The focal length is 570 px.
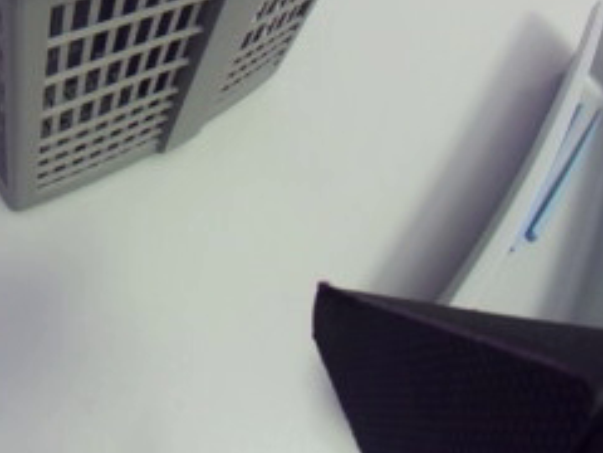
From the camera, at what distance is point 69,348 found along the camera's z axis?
18.2cm

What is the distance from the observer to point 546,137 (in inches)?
10.44

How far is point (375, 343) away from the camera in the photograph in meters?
0.090

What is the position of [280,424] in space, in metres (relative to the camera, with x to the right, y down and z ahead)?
(-0.005, 0.073, 0.203)

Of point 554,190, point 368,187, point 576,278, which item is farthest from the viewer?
point 554,190

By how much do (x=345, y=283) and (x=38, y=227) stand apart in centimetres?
12.5

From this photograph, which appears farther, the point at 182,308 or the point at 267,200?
the point at 267,200

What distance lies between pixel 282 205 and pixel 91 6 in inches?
5.39

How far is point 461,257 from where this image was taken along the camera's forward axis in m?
0.273

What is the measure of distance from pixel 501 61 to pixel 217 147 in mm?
230

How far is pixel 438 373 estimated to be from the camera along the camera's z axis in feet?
0.242

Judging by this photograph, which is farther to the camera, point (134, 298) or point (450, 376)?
point (134, 298)

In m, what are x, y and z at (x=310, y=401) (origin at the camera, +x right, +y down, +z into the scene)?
(0.006, 0.066, 0.212)

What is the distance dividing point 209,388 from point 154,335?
28 mm

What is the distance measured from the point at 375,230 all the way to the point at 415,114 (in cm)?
8.2

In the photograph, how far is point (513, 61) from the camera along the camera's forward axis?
14.79 inches

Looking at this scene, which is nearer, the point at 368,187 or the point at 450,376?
the point at 450,376

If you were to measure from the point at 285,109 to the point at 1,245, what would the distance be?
0.144 meters

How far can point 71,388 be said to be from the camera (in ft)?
0.579

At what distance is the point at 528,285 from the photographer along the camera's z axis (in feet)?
0.933

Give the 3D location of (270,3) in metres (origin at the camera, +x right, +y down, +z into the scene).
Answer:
(-0.008, -0.074, 0.183)

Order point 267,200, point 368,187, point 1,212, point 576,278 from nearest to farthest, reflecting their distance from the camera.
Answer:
point 1,212 < point 267,200 < point 368,187 < point 576,278

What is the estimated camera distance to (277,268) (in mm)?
229
